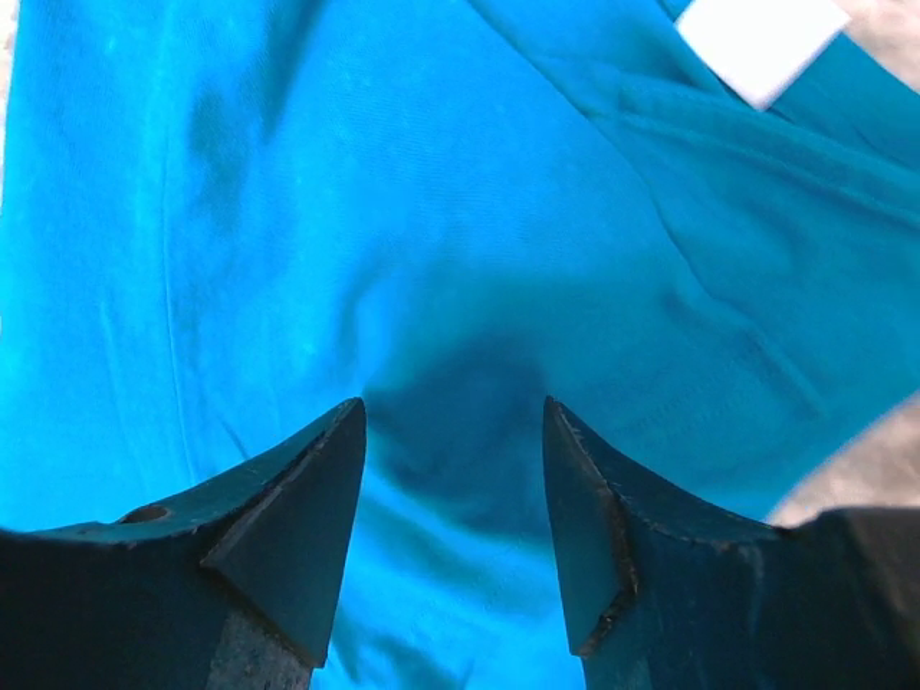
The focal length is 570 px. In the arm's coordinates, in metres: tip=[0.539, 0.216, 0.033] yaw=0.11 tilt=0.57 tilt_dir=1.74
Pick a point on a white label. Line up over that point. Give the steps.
White label: at (758, 43)
Where the gripper would land: (451, 410)
Gap right in the picture ~ 0.070 m
Gap up in the picture ~ 0.088 m
Picture right, in the arm's axes = (cos(yaw), sin(yaw)) = (cos(0.11), sin(0.11)) = (0.994, 0.110)
Picture up, in the arm's axes = (-sin(yaw), cos(yaw)) = (-0.110, 0.994)
Move = gap right * picture right + gap up * picture up = 0.070 * (0.994, 0.110) + 0.088 * (-0.110, 0.994) = (0.060, 0.095) m
New position = tip + move = (0.539, 0.216) + (0.060, 0.095) = (0.599, 0.311) m
Distance to move = sqrt(0.060**2 + 0.095**2) = 0.112 m
Lined up before the move (within 0.02 m)? 0.112 >= 0.02, so no
